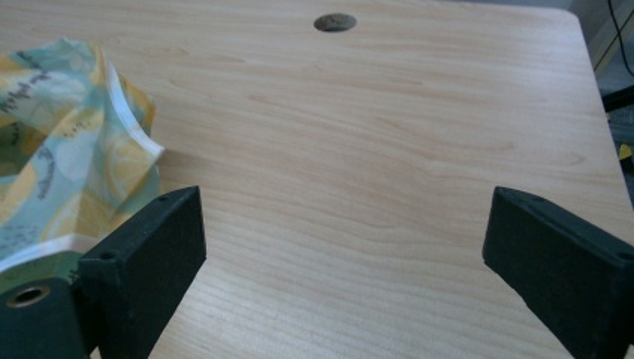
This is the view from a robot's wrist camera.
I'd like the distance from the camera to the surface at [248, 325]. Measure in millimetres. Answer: about 163 millimetres
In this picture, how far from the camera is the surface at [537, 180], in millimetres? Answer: about 207 millimetres
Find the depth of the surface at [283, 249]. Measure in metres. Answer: about 0.190 metres
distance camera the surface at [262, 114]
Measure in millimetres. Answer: about 272 millimetres
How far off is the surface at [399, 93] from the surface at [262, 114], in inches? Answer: about 4.6 inches
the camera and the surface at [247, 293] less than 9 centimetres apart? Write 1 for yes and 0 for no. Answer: 0
